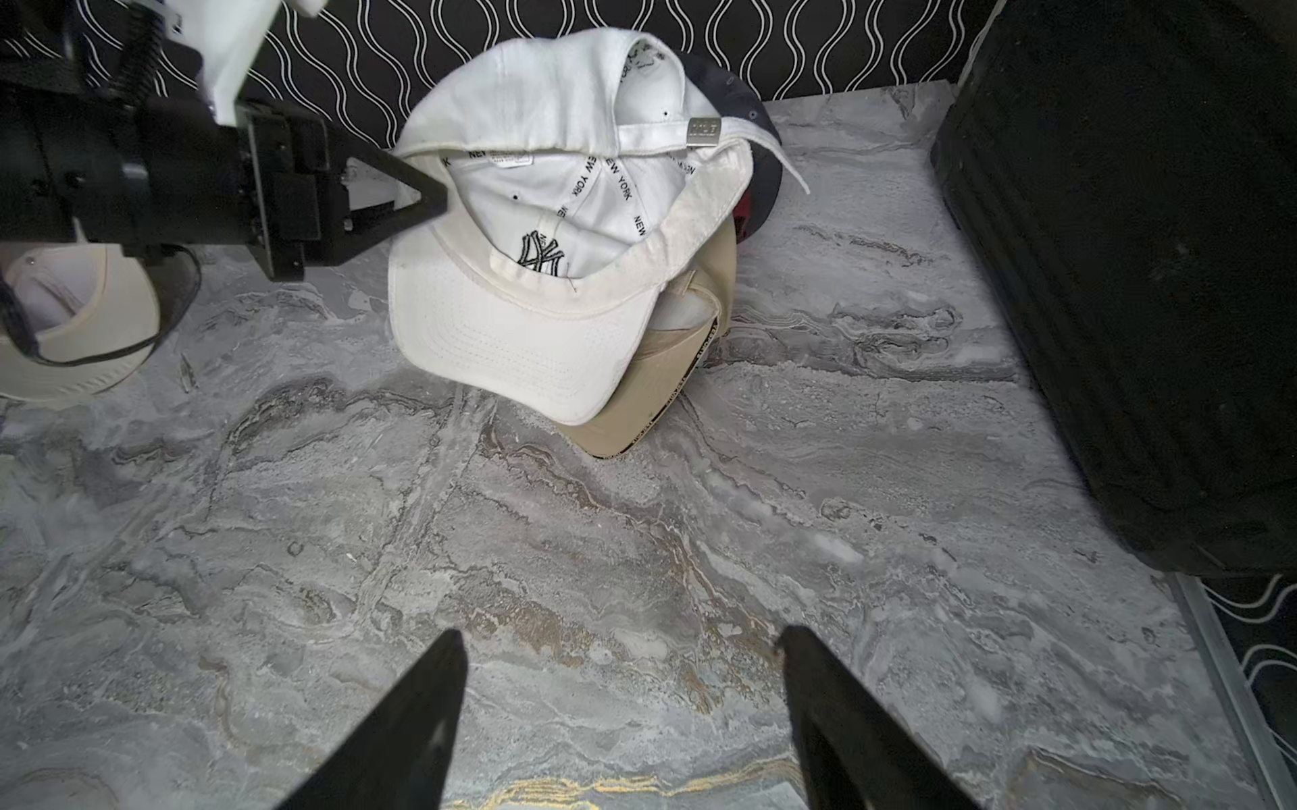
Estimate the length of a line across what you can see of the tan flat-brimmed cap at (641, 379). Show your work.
True size ~ 17.2 cm
Edge pixels: (584, 451), (737, 261)
Size in pixels = sqrt((737 - 584)**2 + (451 - 261)**2) = 244 px
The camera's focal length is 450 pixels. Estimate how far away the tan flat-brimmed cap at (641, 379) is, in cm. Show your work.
Distance = focal length * true size / size in pixels = 450 * 17.2 / 244 = 31.7 cm
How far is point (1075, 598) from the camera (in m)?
0.304
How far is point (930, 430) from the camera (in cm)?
35.7
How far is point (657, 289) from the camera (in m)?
0.290
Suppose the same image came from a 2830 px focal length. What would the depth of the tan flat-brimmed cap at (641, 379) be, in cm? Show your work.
Distance = focal length * true size / size in pixels = 2830 * 17.2 / 244 = 199.5 cm
